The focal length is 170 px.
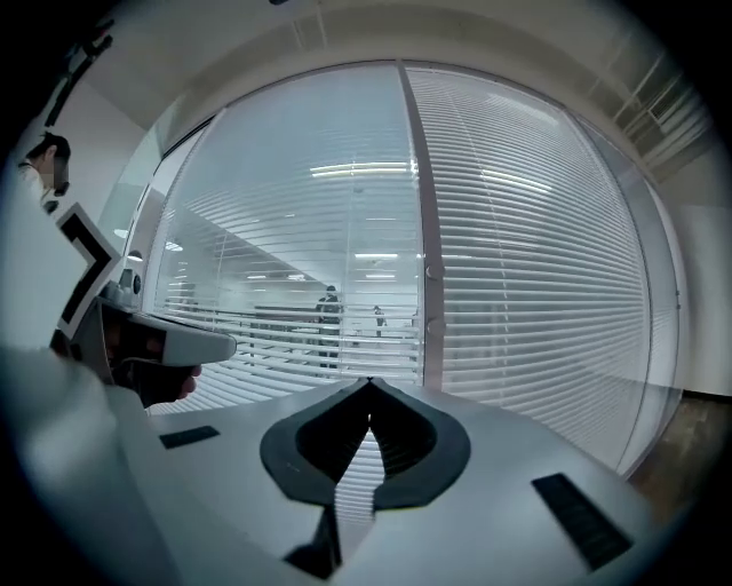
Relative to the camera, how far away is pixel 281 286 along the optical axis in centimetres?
34.3

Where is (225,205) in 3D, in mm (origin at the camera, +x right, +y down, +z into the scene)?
(-419, -256, 398)

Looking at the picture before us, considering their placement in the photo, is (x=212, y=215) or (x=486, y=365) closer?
(x=486, y=365)

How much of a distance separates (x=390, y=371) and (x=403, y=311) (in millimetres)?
110

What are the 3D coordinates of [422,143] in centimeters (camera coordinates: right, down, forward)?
(13.6, -36.3, 33.7)

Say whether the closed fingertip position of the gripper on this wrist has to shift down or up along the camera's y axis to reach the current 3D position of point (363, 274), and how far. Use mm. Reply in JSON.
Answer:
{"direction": "up", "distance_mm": 86}

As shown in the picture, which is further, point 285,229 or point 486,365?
point 285,229

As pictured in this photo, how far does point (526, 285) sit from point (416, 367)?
27.4 centimetres

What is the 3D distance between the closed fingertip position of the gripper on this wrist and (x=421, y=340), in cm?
21.0

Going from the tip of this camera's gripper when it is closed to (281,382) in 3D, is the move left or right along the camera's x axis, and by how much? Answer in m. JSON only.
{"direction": "left", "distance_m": 0.168}

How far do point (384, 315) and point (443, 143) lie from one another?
17.69 inches

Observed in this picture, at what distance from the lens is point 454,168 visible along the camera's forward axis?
0.324 metres

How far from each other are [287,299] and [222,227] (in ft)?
1.042

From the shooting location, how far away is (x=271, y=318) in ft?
1.102

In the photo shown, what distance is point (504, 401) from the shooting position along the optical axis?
0.246m

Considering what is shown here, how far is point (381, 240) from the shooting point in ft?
1.086

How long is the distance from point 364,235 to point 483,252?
0.237 metres

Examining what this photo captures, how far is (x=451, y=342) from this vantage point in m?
0.274

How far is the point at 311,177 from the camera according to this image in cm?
37.4

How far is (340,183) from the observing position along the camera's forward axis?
363mm

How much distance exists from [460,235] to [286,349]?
412 mm

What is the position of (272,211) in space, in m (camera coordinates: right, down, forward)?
(-0.232, -0.198, 0.373)

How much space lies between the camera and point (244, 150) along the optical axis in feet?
1.412

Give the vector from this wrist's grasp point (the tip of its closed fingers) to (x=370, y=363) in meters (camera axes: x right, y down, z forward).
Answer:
(0.012, 0.077, 0.193)
